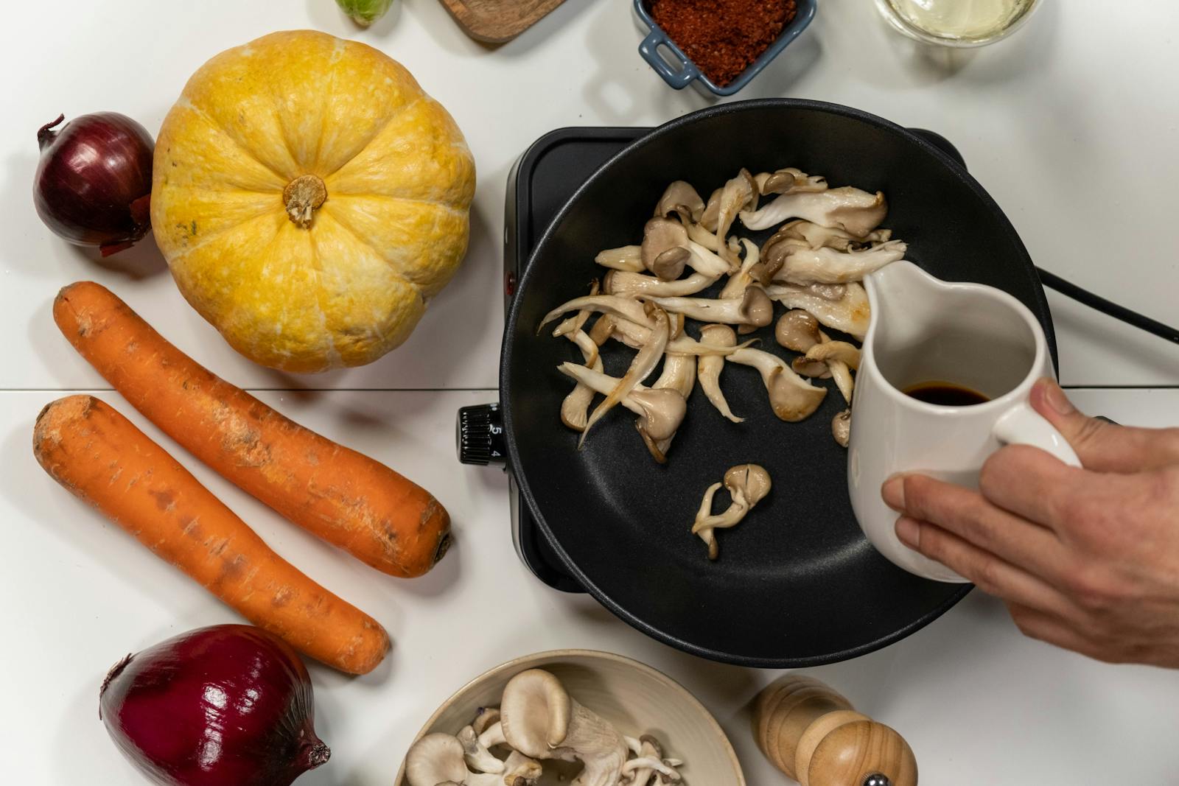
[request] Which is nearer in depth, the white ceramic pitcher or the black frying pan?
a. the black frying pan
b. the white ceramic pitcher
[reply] b.
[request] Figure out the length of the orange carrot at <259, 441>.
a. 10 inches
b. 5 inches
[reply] a.
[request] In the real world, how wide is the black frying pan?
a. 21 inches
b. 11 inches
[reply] b.
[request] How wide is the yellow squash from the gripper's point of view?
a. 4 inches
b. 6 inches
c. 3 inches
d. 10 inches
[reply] b.
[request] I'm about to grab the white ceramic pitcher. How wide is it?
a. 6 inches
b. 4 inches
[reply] b.
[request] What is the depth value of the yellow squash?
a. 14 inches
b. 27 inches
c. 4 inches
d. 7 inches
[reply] b.
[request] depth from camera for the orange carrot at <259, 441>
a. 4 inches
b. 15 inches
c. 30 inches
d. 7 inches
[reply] c.
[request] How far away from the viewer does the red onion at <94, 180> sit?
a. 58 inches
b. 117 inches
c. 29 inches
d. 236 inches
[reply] c.
